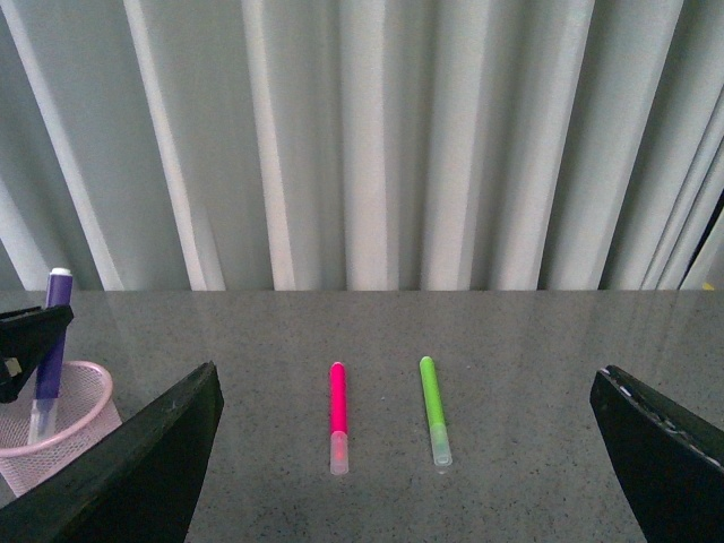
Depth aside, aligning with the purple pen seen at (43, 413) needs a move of 0.25 m to the left and 0.19 m down.
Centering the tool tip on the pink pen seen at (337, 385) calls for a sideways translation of 0.03 m to the left.
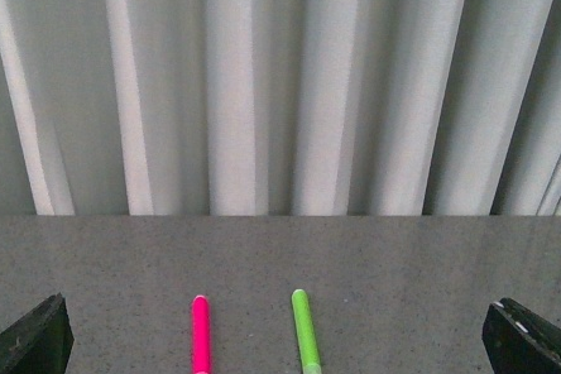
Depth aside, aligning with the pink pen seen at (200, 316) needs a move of 0.04 m to the left and 0.26 m down.
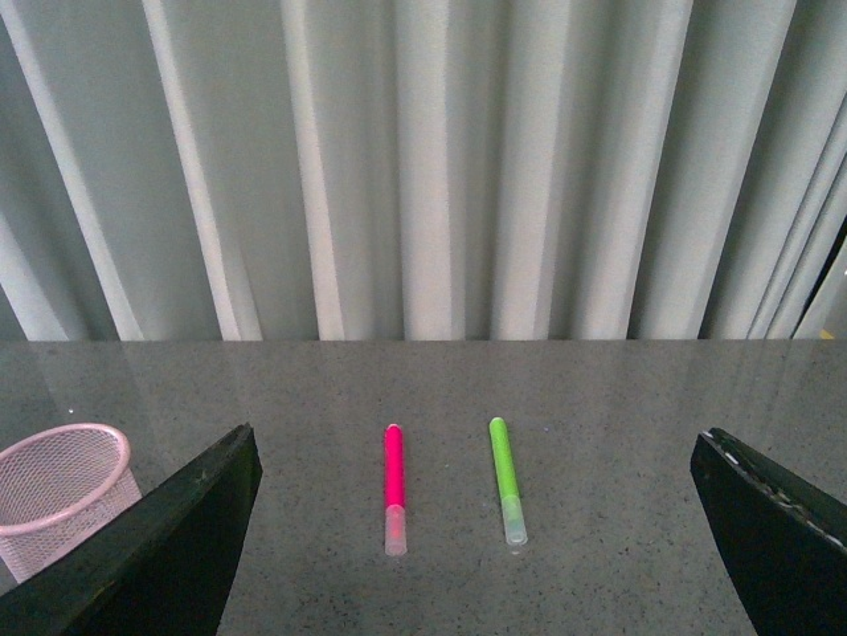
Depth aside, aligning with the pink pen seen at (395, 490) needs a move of 0.03 m to the left and 0.26 m down.
